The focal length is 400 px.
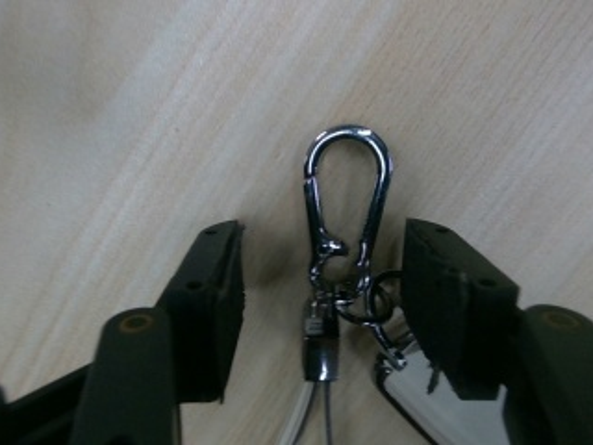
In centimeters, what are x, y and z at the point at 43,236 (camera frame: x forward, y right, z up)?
(11.2, -7.1, -0.4)

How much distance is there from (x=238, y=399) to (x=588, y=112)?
0.414ft

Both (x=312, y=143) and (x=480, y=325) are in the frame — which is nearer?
(x=480, y=325)

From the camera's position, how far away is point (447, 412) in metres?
0.10

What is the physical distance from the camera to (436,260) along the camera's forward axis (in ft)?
0.25

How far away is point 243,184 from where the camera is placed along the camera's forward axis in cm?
10.8

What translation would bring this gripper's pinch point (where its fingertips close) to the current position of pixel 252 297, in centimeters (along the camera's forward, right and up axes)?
(0.2, -2.1, -1.4)

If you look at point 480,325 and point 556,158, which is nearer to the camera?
point 480,325

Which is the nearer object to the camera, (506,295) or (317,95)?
(506,295)

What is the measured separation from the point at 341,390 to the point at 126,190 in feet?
0.28

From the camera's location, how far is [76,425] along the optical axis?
4.7 cm

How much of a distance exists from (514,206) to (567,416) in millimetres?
71

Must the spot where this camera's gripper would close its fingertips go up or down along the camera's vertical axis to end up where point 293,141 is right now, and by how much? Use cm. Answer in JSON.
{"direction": "up", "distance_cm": 2.9}

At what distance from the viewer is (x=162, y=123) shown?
0.10m

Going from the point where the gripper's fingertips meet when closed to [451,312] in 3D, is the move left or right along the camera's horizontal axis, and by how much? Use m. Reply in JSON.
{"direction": "right", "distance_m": 0.019}

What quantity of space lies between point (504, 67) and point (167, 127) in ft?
0.28

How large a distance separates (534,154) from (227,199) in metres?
0.08

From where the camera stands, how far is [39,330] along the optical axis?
11.9 centimetres

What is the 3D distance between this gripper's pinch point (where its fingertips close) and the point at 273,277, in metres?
0.02

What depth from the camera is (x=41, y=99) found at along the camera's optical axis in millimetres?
103

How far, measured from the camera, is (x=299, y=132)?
4.12 inches

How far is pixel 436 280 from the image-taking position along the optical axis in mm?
77

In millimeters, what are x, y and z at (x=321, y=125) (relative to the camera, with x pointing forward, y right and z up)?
(104, 6, 25)

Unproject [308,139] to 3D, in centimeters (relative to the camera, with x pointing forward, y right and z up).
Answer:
(10.5, 0.3, 2.1)

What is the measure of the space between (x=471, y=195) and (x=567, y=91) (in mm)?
34
